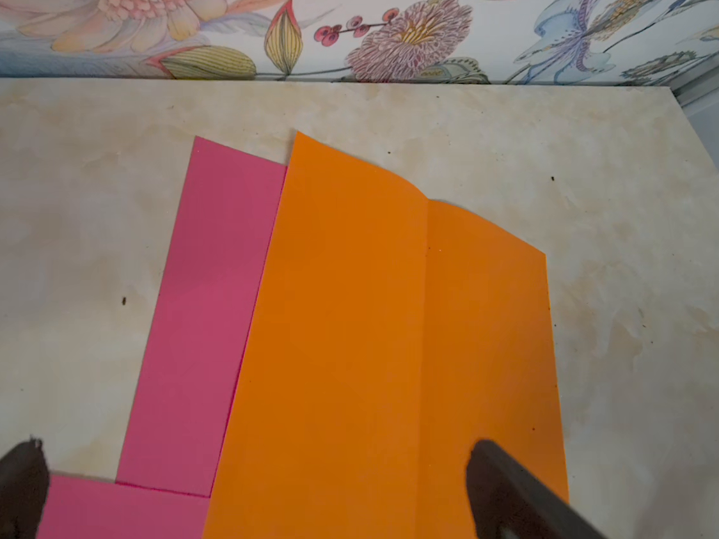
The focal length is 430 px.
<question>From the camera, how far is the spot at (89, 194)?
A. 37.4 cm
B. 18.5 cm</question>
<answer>B.</answer>
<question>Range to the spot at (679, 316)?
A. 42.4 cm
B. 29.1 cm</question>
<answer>A.</answer>
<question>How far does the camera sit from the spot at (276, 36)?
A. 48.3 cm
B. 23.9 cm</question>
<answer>B.</answer>
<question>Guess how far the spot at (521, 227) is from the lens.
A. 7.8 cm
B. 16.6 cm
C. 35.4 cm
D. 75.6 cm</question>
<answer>C.</answer>
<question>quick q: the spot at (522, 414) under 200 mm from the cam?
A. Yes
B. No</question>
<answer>B.</answer>
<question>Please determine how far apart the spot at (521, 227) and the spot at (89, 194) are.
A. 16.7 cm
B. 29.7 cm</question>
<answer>B.</answer>
